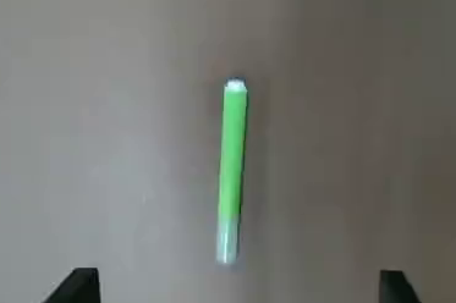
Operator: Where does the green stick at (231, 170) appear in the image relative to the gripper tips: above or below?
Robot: above
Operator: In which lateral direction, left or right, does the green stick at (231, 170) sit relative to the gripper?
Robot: left
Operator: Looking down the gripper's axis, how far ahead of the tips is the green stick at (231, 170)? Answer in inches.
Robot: 7.2 in
